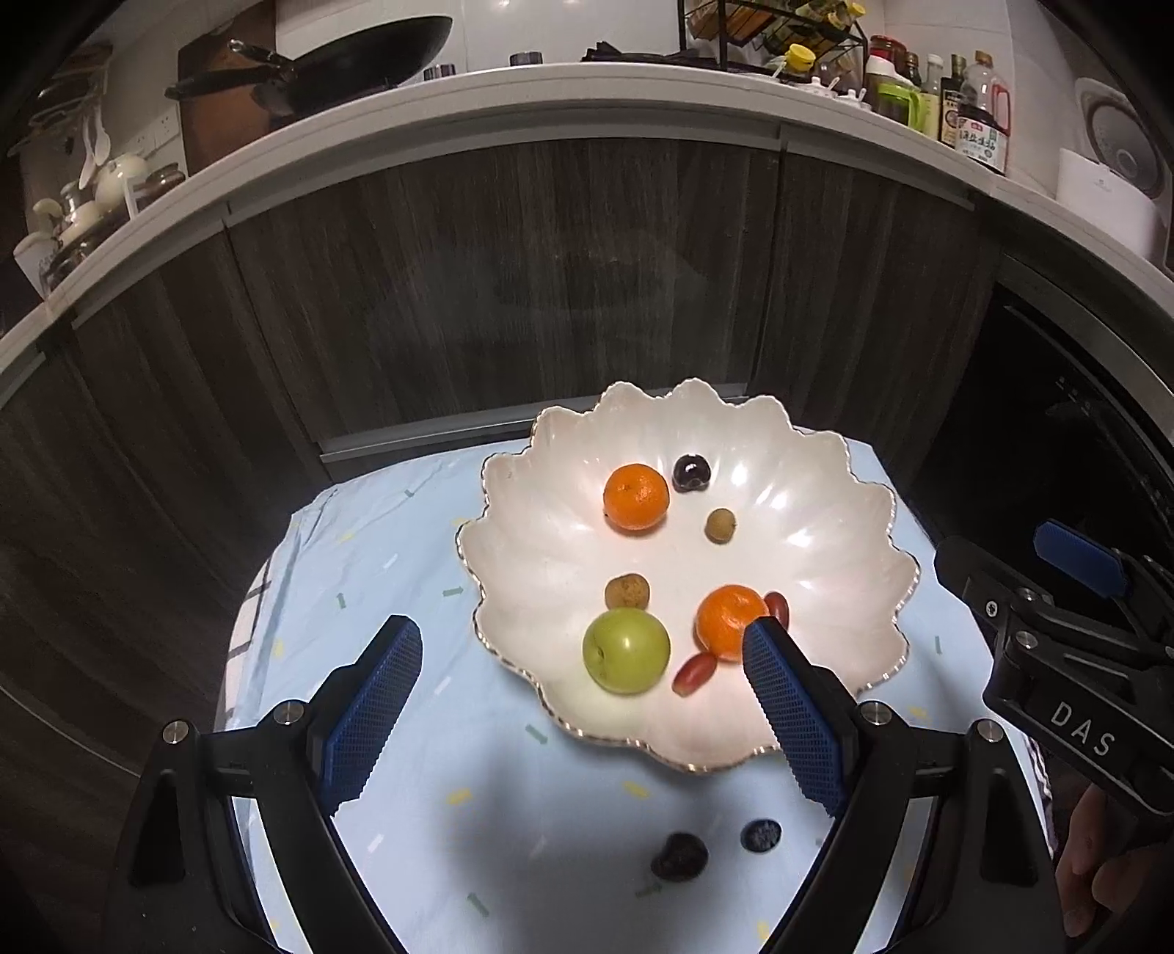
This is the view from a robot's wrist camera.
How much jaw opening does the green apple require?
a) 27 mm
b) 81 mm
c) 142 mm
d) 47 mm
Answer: d
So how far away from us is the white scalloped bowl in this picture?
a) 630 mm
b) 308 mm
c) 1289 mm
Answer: b
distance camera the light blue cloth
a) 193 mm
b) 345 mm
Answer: a
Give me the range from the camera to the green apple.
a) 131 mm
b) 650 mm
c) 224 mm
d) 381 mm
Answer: c
